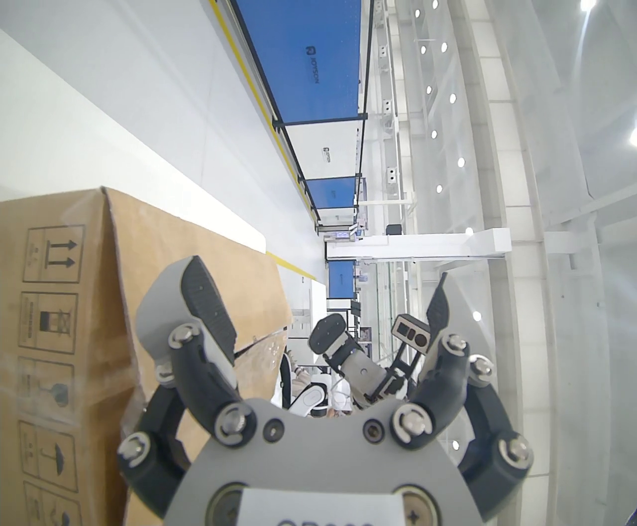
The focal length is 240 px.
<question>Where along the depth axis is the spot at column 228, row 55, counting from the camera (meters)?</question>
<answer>Roughly 1.82 m from the viewpoint.</answer>
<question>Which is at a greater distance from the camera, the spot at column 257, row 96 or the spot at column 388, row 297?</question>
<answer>The spot at column 388, row 297 is the farther one.</answer>
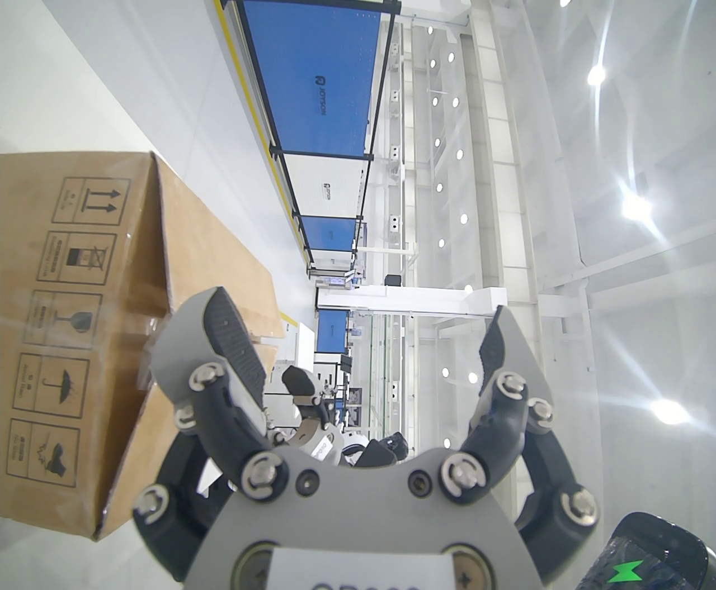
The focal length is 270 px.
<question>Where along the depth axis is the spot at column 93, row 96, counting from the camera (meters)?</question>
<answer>Roughly 0.27 m from the viewpoint.</answer>
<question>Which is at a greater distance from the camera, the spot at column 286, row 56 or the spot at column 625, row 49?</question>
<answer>The spot at column 625, row 49 is the farther one.</answer>
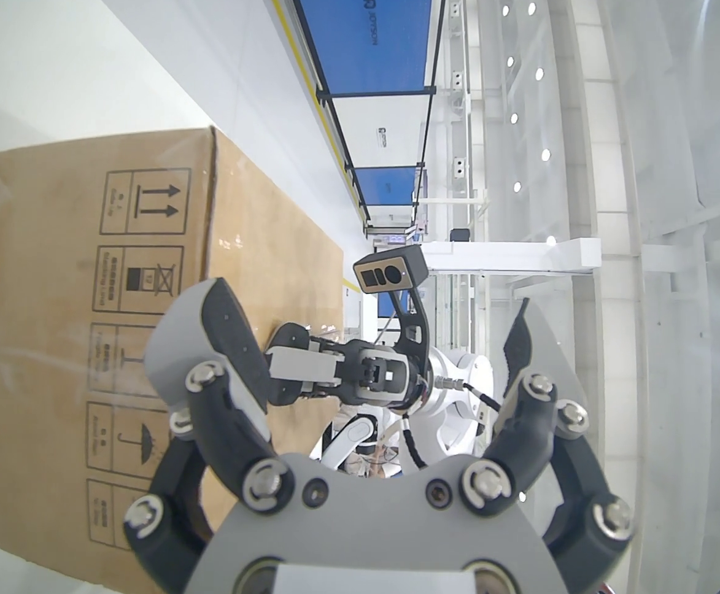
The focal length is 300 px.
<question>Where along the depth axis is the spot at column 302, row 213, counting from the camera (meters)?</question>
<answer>Roughly 0.26 m from the viewpoint.</answer>
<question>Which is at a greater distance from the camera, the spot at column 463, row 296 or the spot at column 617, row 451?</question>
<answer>The spot at column 463, row 296 is the farther one.</answer>
